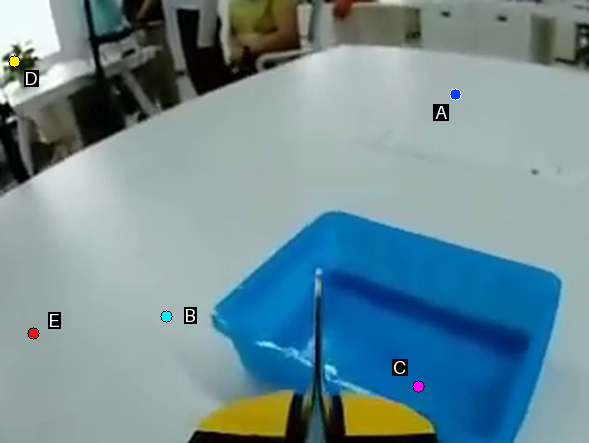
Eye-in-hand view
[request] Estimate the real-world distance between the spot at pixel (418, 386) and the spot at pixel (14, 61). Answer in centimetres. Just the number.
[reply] 320
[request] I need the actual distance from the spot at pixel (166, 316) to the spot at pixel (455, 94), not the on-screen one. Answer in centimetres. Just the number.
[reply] 57
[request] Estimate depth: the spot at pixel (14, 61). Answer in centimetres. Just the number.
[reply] 224
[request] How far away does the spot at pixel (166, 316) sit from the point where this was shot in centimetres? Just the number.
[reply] 29
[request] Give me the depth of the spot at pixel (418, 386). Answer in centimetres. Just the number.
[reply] 21
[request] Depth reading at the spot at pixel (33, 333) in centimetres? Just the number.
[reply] 29
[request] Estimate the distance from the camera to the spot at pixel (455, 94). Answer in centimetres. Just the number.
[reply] 62
